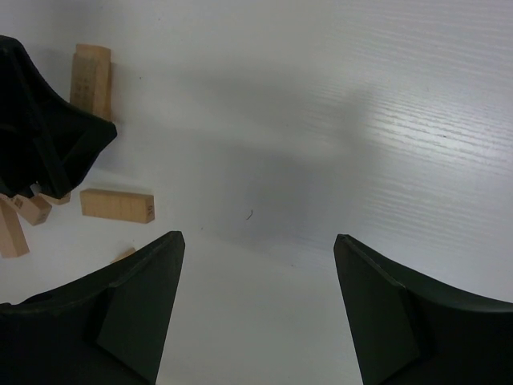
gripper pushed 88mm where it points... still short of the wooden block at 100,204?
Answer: yes
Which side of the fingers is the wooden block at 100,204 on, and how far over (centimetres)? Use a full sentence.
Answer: Relative to the jaws, the side-to-side position of the wooden block at 100,204 is 15.2cm to the left.
